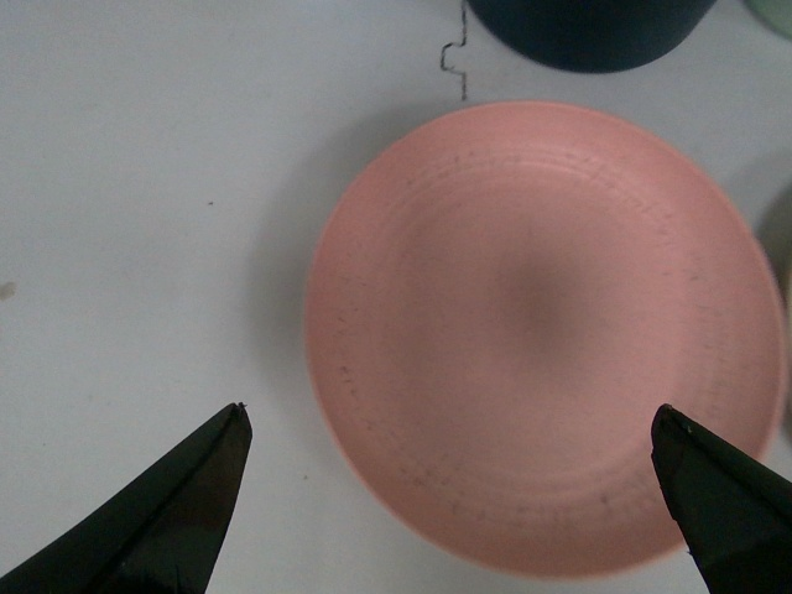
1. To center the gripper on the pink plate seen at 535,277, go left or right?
Right
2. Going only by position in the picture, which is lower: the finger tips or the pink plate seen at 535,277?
The finger tips
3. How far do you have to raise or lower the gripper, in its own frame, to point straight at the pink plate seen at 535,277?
Down: 5.1 cm
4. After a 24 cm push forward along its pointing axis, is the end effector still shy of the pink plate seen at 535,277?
Nope
